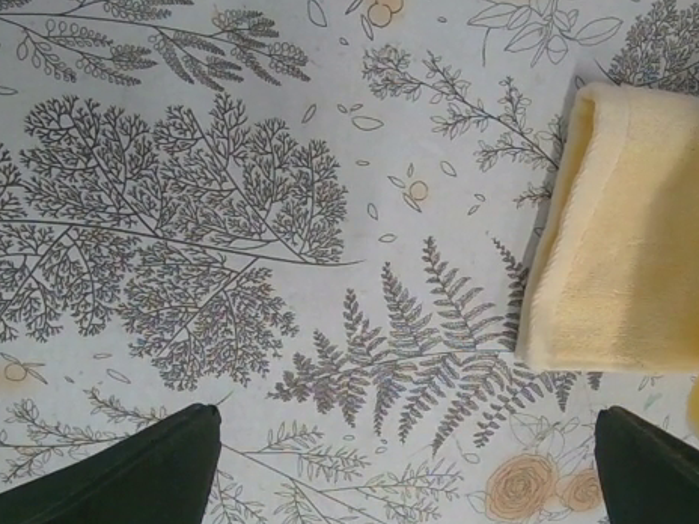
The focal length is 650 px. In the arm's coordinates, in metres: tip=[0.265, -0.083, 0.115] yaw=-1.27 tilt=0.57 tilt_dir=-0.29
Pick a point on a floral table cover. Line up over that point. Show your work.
Floral table cover: pixel (163, 182)
Where the gripper would land: (310, 274)
Gap right in the picture ≈ -0.048 m
Gap up in the picture ≈ 0.037 m
Picture right, in the arm's axes = (cos(yaw), sin(yaw)) = (cos(-1.27), sin(-1.27)) = (0.296, -0.955)
Picture up, in the arm's axes = (-sin(yaw), cos(yaw)) = (0.955, 0.296)
Move = gap right × picture right + gap up × picture up = -0.048 × (0.296, -0.955) + 0.037 × (0.955, 0.296) = (0.021, 0.057) m
New position = tip + move = (0.265, -0.083) + (0.021, 0.057) = (0.286, -0.026) m
Distance to move = √(0.021² + 0.057²) = 0.061 m
Lined up to begin with (within 0.02 m)? 0.061 ≥ 0.02, so no
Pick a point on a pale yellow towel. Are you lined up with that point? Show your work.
Pale yellow towel: pixel (678, 198)
Where the gripper would land: (310, 274)
Gap right in the picture ≈ 0.153 m
Gap up in the picture ≈ 0.022 m
Picture right, in the arm's axes = (cos(yaw), sin(yaw)) = (cos(-1.27), sin(-1.27)) = (0.296, -0.955)
Picture up, in the arm's axes = (-sin(yaw), cos(yaw)) = (0.955, 0.296)
Move = gap right × picture right + gap up × picture up = 0.153 × (0.296, -0.955) + 0.022 × (0.955, 0.296) = (0.066, -0.140) m
New position = tip + move = (0.265, -0.083) + (0.066, -0.140) = (0.331, -0.223) m
Distance to move = √(0.066² + (-0.140)²) = 0.155 m
Lined up (within 0.02 m)? 0.155 ≥ 0.02, so no
